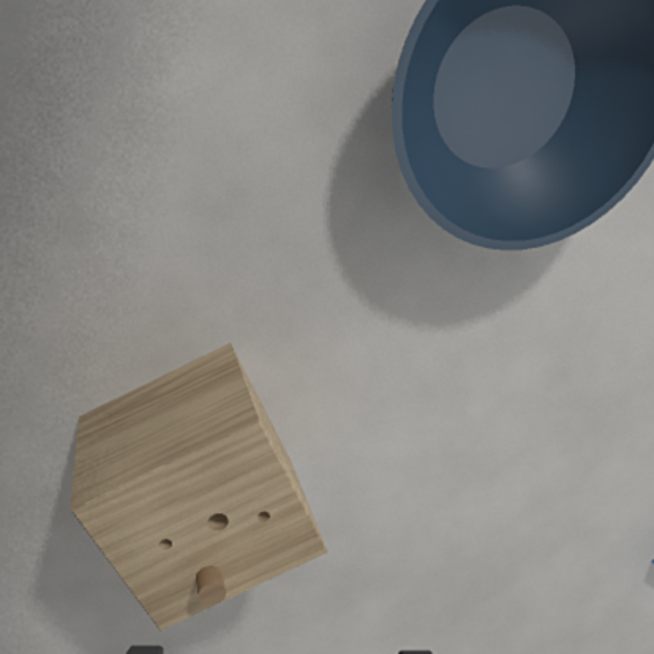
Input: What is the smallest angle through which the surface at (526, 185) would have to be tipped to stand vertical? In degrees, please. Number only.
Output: 47
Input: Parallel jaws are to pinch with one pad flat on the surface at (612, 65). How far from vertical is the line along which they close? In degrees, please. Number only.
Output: 44
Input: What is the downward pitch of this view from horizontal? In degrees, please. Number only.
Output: 64
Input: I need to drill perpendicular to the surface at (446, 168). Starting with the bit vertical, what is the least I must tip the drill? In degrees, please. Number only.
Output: 42
